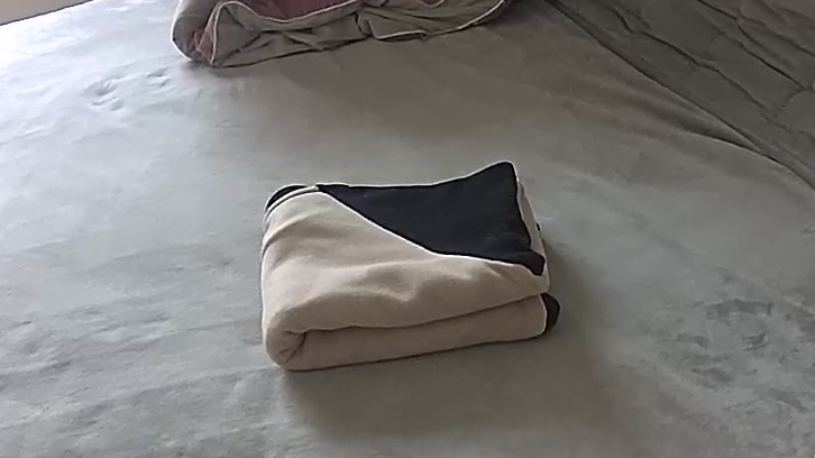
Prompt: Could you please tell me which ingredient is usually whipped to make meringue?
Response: Egg whites, with sugar

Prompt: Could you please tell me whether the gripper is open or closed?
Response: No gripper is visible in this photo, so I can't tell whether it is open or closed.

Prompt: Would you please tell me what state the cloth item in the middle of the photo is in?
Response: It is folded into a compact, roughly rectangular bundle.

Prompt: Can you estimate how wide the folded garment at <405, 286> actually is? Answer in a sentence.
Response: It's about 0.197 metres across.

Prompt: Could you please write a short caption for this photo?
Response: A neatly folded beige and black cloth item rests on a soft grey surface.

